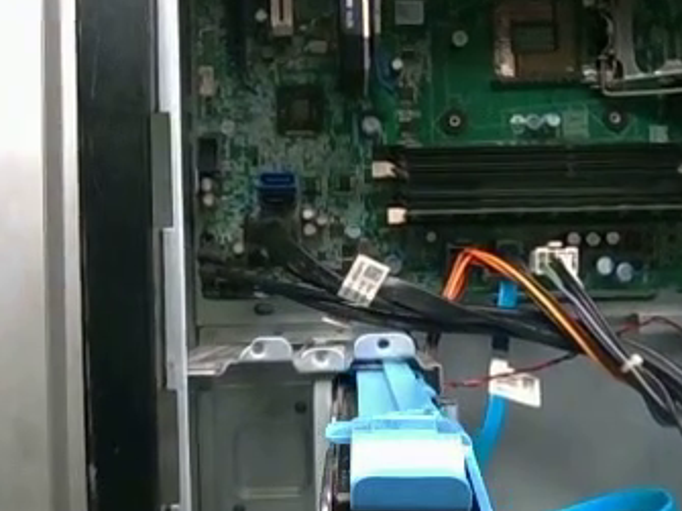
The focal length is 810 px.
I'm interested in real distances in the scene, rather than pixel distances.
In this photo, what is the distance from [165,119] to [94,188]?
0.03m

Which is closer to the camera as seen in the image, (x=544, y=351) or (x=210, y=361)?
(x=210, y=361)

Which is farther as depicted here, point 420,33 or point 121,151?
point 420,33

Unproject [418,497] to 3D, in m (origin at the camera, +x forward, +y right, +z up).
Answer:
(0.112, 0.011, -0.034)

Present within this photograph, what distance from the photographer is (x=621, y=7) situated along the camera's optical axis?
37.3 cm

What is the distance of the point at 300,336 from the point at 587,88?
17.7 cm

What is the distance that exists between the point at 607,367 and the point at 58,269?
0.26 meters

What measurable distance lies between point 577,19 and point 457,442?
0.30 m

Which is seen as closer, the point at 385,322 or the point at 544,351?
the point at 385,322

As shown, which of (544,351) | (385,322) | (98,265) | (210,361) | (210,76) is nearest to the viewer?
(98,265)

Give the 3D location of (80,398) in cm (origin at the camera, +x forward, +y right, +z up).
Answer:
(38.9, -12.6, -6.9)

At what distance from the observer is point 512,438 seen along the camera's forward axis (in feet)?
1.27

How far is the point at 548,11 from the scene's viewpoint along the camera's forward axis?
37.8 centimetres

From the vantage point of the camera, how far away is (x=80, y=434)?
38.8cm

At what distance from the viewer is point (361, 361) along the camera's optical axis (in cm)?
22.5

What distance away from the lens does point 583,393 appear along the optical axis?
0.39 metres

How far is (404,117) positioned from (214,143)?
8.8 centimetres

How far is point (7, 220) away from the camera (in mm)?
394

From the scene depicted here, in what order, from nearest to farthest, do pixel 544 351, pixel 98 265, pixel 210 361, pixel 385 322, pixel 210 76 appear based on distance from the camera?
pixel 98 265
pixel 210 361
pixel 385 322
pixel 544 351
pixel 210 76

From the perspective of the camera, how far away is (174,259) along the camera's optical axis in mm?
223

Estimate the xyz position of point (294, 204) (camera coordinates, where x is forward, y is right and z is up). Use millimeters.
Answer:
(370, -21, 23)

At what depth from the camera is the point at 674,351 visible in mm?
381

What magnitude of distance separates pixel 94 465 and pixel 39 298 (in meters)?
0.20
